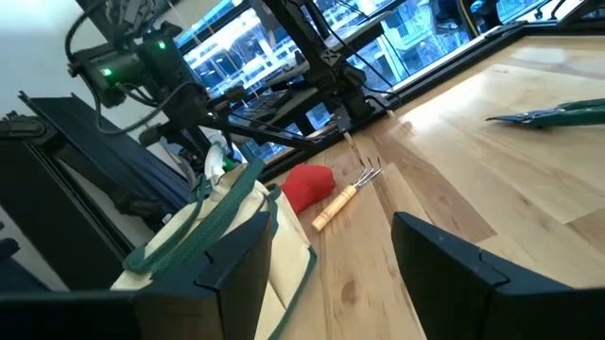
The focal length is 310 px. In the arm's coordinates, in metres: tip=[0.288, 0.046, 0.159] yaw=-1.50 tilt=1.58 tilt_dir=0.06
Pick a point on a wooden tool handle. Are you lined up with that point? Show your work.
Wooden tool handle: at (331, 211)
Going straight down, the gripper lands: below the picture
Gap right in the picture ≈ -0.064 m
Gap up in the picture ≈ 0.309 m
Picture right, in the arm's axes = (cos(yaw), sin(yaw)) = (cos(-1.50), sin(-1.50)) = (0.071, -0.997)
Picture up, in the arm's axes = (-sin(yaw), cos(yaw)) = (0.997, 0.071)
Move = gap right × picture right + gap up × picture up = -0.064 × (0.071, -0.997) + 0.309 × (0.997, 0.071) = (0.304, 0.086) m
Goal = tip + move = (0.288, 0.046) + (0.304, 0.086) = (0.592, 0.132) m
Length of the move = √(0.304² + 0.086²) = 0.316 m
Lined up (within 0.02 m)? 0.316 ≥ 0.02, so no
